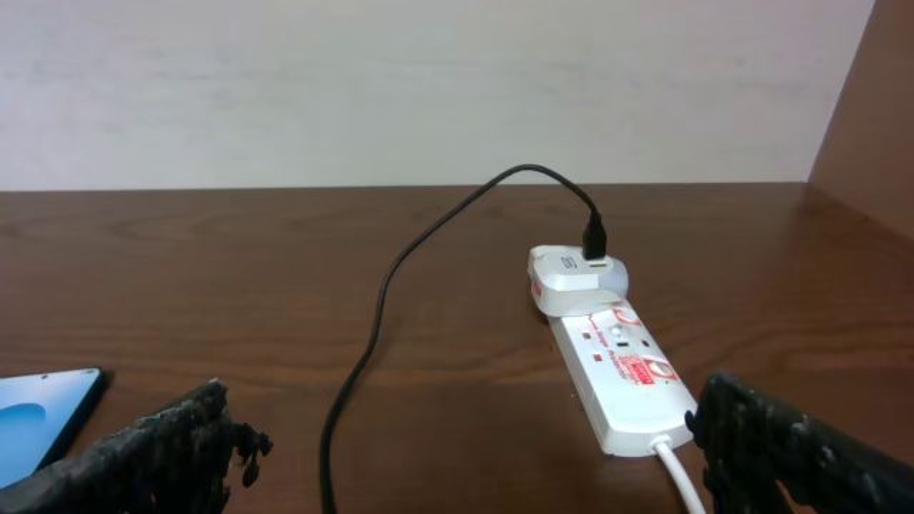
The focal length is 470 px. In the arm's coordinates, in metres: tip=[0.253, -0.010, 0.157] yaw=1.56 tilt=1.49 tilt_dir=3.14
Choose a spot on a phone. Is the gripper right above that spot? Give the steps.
Phone: at (49, 400)
Spot straight below the gripper: below the picture
Error right in the picture ≈ -0.264 m
Error up in the picture ≈ 0.146 m
Picture right, in the arm's axes = (cos(yaw), sin(yaw)) = (cos(1.56), sin(1.56)) = (0.011, 1.000)
Picture up, in the arm's axes = (-sin(yaw), cos(yaw)) = (-1.000, 0.011)
Move = error right × picture right + error up × picture up = -0.264 × (0.011, 1.000) + 0.146 × (-1.000, 0.011) = (-0.149, -0.262) m
Goal = tip + move = (0.253, -0.010) + (-0.149, -0.262) = (0.104, -0.272) m
Length of the move = √((-0.149)² + (-0.262)²) = 0.301 m
Lined up (within 0.02 m)? 0.301 ≥ 0.02, so no
